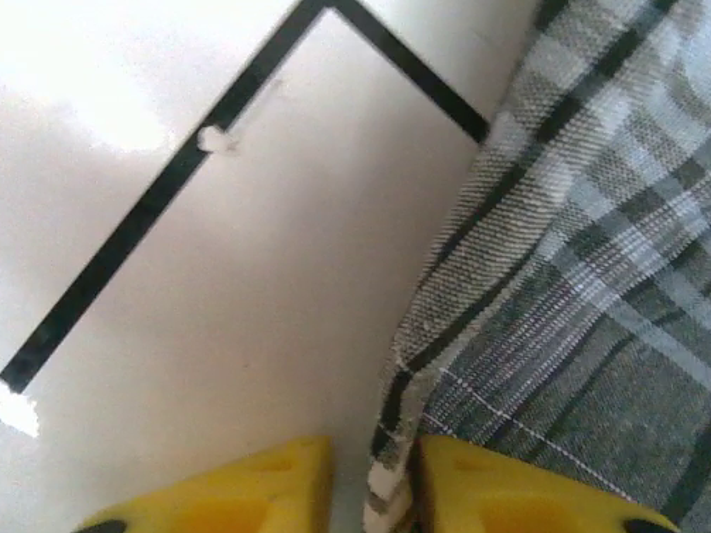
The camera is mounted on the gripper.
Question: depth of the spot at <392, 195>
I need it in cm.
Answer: 9.0

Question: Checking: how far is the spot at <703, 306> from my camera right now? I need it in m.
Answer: 0.103

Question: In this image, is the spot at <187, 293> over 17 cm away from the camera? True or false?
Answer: False.

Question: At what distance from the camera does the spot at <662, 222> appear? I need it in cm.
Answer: 9.8

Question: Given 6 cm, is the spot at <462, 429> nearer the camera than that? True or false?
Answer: False.

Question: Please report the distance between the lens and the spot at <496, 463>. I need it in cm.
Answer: 7.9

